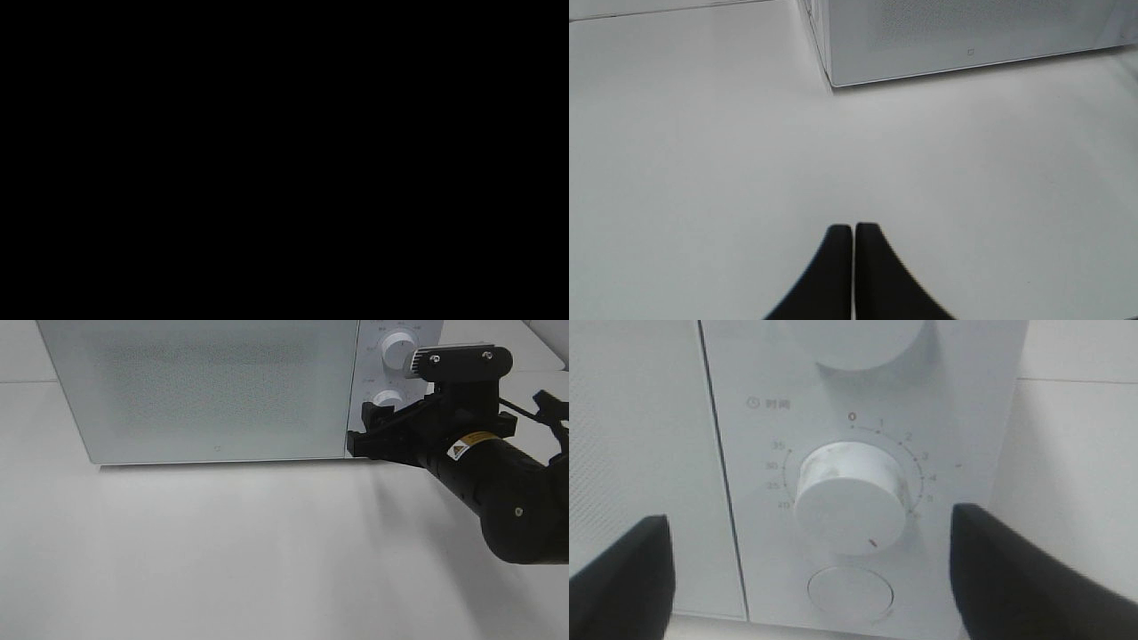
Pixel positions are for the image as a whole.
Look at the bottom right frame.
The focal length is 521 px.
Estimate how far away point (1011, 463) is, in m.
0.357
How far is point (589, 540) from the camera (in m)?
0.229
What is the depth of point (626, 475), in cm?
20.1
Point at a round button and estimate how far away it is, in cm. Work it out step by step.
Pixel: (852, 592)
Opposite edges: (808, 594), (892, 594)
Size in pixels = 892 − 808 = 84 px
Real size ≈ 3.6 cm
Distance from the camera = focal length × real size / size in pixels = 521 × 3.6 / 84 = 22.3 cm
